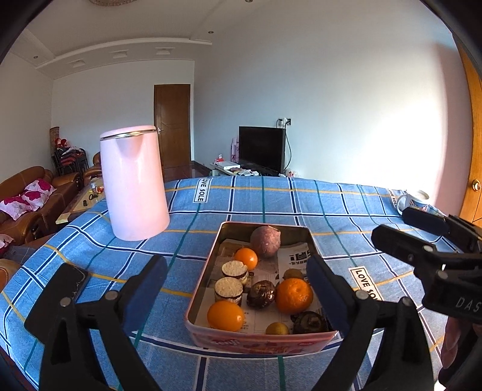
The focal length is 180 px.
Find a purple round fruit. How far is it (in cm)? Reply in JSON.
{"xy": [266, 241], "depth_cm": 26.8}
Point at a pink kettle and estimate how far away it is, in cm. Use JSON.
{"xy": [134, 183], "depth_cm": 29.2}
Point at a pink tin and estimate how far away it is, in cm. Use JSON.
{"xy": [259, 341], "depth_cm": 12.9}
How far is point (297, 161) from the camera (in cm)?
169.3
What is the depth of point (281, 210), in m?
0.433
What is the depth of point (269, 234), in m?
0.273
